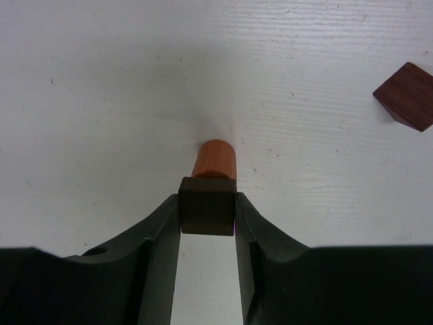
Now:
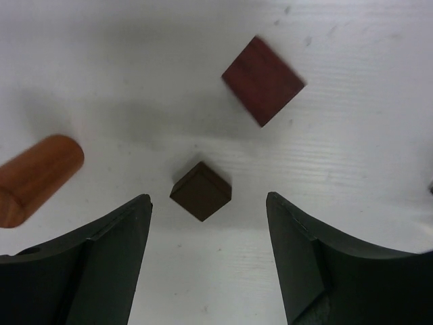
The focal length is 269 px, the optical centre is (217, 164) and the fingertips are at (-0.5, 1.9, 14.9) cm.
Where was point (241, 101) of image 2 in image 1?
[397, 112]
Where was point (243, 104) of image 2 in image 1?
[399, 114]
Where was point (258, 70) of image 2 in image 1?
[413, 87]
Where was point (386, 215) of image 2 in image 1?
out of view
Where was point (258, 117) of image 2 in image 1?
[417, 124]
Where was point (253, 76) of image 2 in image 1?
[408, 92]
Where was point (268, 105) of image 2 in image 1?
[427, 114]
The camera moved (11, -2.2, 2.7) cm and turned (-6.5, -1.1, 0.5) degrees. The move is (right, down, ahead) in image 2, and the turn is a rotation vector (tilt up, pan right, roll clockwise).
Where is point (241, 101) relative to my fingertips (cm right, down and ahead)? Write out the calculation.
Match in image 1: (397, 112)
Lens distortion: small
Without the rotation = (397, 112) rotated by (6.5, 1.1, -0.5) degrees = (409, 77)
Parallax in x = 409 - 241 = 168 px
Pixels from centre = 409 - 217 = 192 px
Depth = (focal length * move right - pixels from centre * move ahead) / parallax = (269 * 11 - 192 * 2.7) / 168 = (2959 - 518.4) / 168 = 2440.6 / 168 = 14.5 cm
Right of the camera = (x - centre x) * depth / focal length = (241 - 217) * 14.5 / 269 = 1.3 cm
Down from the camera = (y - centre y) * depth / focal length = (101 - 164) * 14.5 / 269 = -3.4 cm
From the fingertips = (right, down, depth) - fingertips = (1.3, -3.4, 14.5) - (-0.5, 1.9, 14.9) = (1.8, -5.3, -0.4) cm
Would closing now pinch that exact spot? no
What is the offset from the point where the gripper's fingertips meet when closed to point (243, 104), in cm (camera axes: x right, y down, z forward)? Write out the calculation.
Match in image 1: (399, 114)
Lens distortion: small
Without the rotation = (399, 114) rotated by (6.5, 1.1, -0.5) degrees = (411, 79)
Parallax in x = 411 - 243 = 168 px
Pixels from centre = 411 - 217 = 194 px
Depth = (focal length * move right - pixels from centre * move ahead) / parallax = (269 * 11 - 194 * 2.7) / 168 = (2959 - 523.8) / 168 = 2435.2 / 168 = 14.5 cm
Right of the camera = (x - centre x) * depth / focal length = (243 - 217) * 14.5 / 269 = 1.4 cm
Down from the camera = (y - centre y) * depth / focal length = (104 - 164) * 14.5 / 269 = -3.2 cm
From the fingertips = (right, down, depth) - fingertips = (1.4, -3.2, 14.5) - (-0.5, 1.9, 14.9) = (1.9, -5.1, -0.4) cm
Would closing now pinch that exact spot? no
